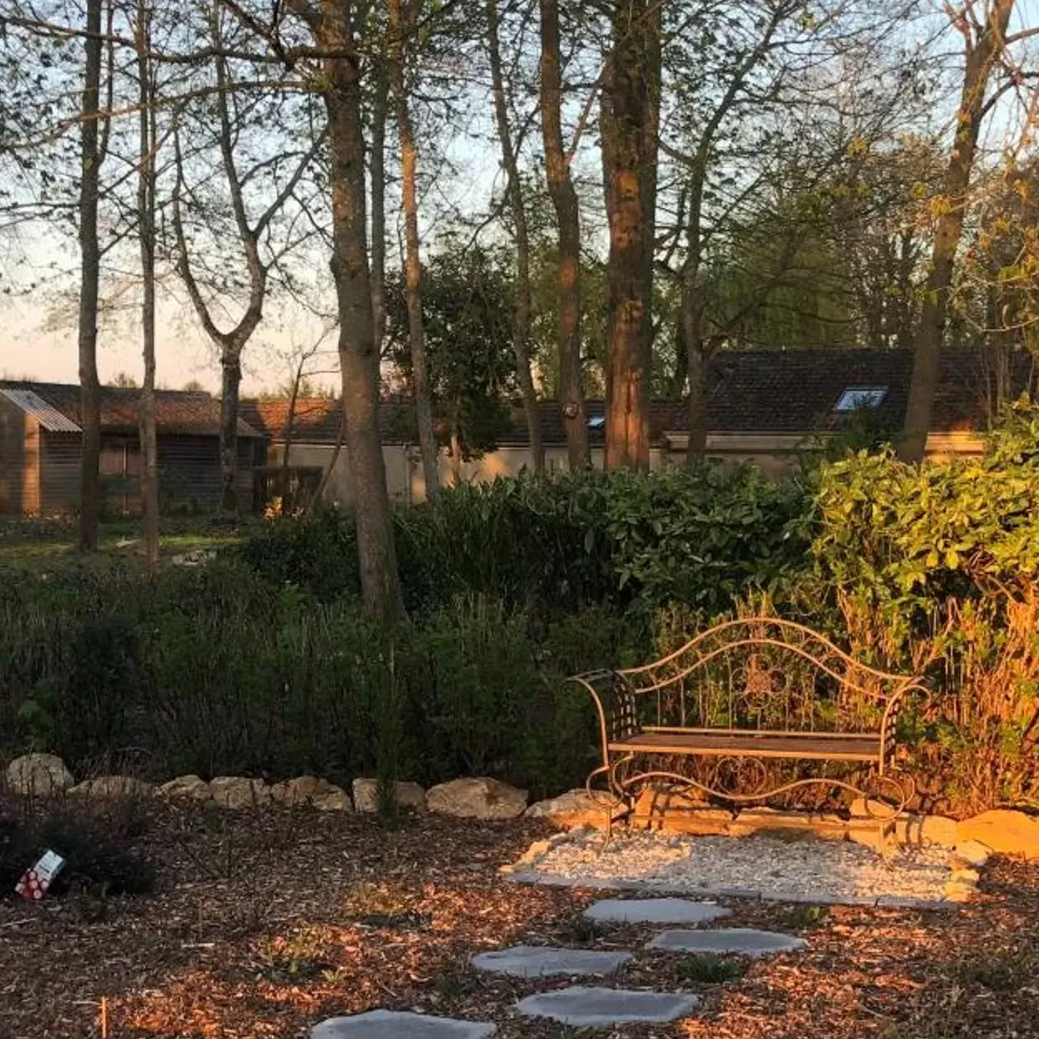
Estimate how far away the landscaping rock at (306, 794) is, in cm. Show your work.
Endpoints: (270, 789), (349, 797)
Actual size ≈ 37.4 cm
Apparent size = √((349 − 270)² + (797 − 789)²) = 79 px
Focal length ≈ 1630 px
Depth = focal length × actual size ÷ apparent size = 1630 × 37.4 ÷ 79 = 771.7 cm
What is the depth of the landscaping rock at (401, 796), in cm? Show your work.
Endpoints: (351, 796), (425, 798)
Actual size ≈ 34.6 cm
Apparent size = √((425 − 351)² + (798 − 796)²) = 74 px
Depth = focal length × actual size ÷ apparent size = 1630 × 34.6 ÷ 74 = 762.1 cm
